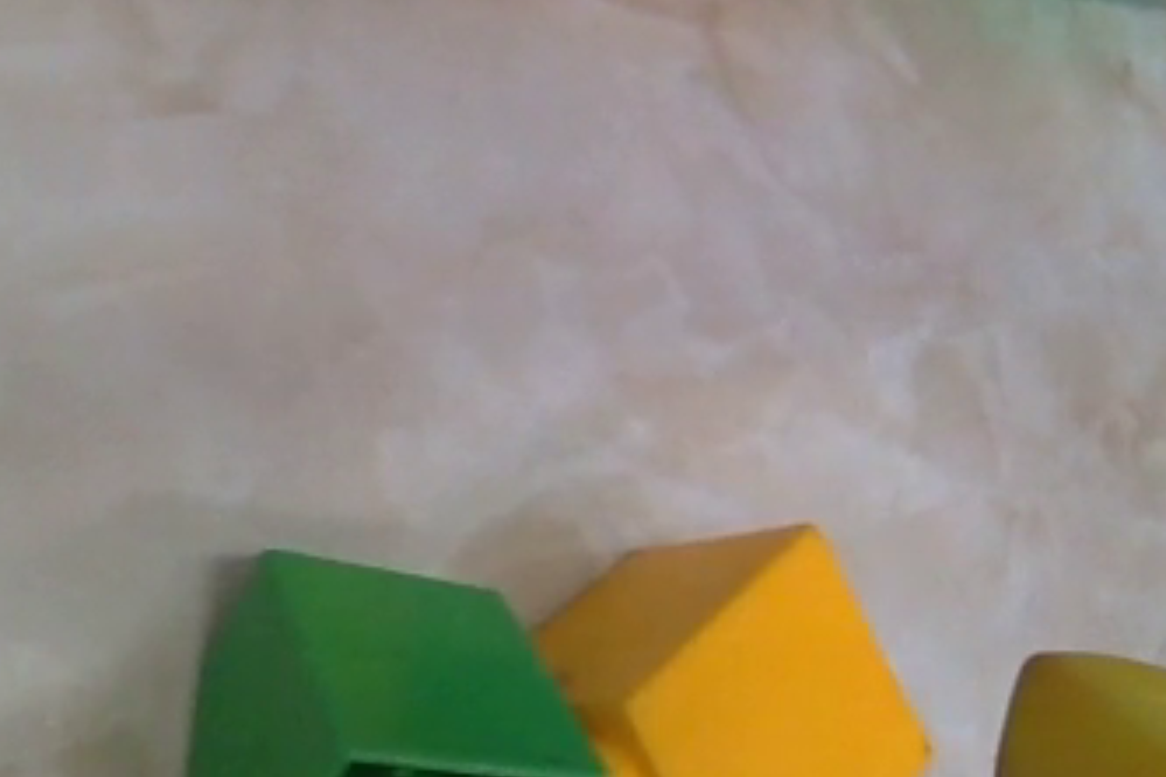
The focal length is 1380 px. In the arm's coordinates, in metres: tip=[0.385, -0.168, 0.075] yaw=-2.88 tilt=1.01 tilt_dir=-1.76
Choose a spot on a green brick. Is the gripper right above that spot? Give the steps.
Green brick: pixel (351, 712)
Spot straight below the gripper: (66, 746)
Error right in the picture: about 0.017 m
Error up in the picture: about 0.003 m
Picture right, in the arm's axes = (cos(yaw), sin(yaw)) = (cos(-2.88), sin(-2.88)) = (-0.966, -0.259)
Picture up, in the arm's axes = (-sin(yaw), cos(yaw)) = (0.259, -0.966)
Move = error right * picture right + error up * picture up = 0.017 * (-0.966, -0.259) + 0.003 * (0.259, -0.966) = (-0.016, -0.007) m
Goal = tip + move = (0.385, -0.168) + (-0.016, -0.007) = (0.369, -0.175) m
Distance to move = sqrt((-0.016)^2 + (-0.007)^2) = 0.017 m
Lined up (within 0.02 m)? 0.017 < 0.02, so yes
